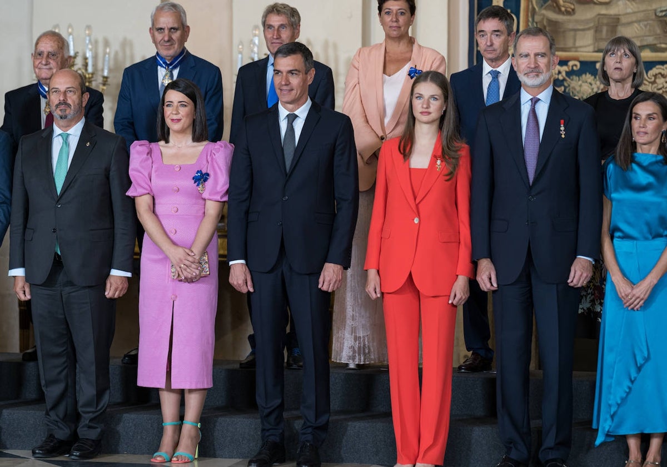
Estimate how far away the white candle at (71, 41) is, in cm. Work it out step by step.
Edge pixels: (69, 23), (71, 56)
True span ≈ 22.7 cm
Span in the image = √((71 − 69)² + (56 − 23)²) = 33 px
Focal length ≈ 1810 px
Depth = focal length × true span / span in the image = 1810 × 22.7 / 33 = 1245.1 cm
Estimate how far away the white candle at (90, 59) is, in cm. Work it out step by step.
Edge pixels: (89, 43), (90, 72)
True span ≈ 20.4 cm
Span in the image = √((90 − 89)² + (72 − 43)²) = 29 px
Depth = focal length × true span / span in the image = 1810 × 20.4 / 29 = 1273.2 cm
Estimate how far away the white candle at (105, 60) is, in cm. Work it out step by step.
Edge pixels: (107, 46), (105, 77)
True span ≈ 21.0 cm
Span in the image = √((107 − 105)² + (77 − 46)²) = 31 px
Depth = focal length × true span / span in the image = 1810 × 21.0 / 31 = 1226.1 cm
